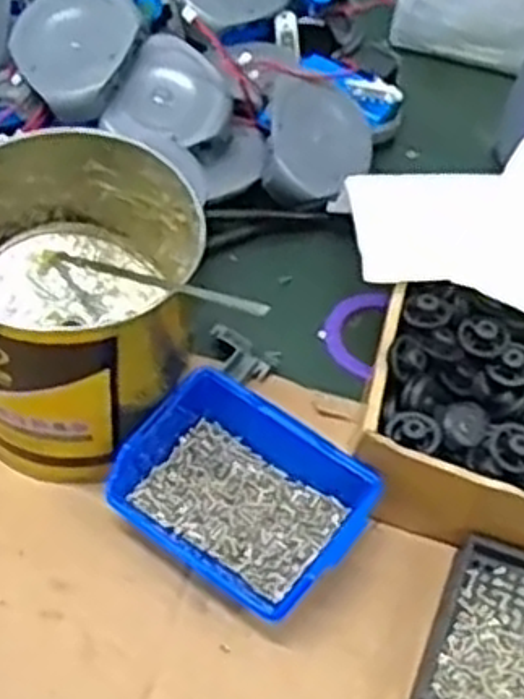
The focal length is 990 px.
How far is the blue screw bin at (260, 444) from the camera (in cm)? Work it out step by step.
Edge pixels: (143, 421), (344, 557)
Actual span: about 11.8 cm
Apparent span = sqrt((344 - 143)^2 + (557 - 421)^2) = 243 px
Distance from the camera = focal length * actual span / apparent span = 990 * 11.8 / 243 = 48.1 cm
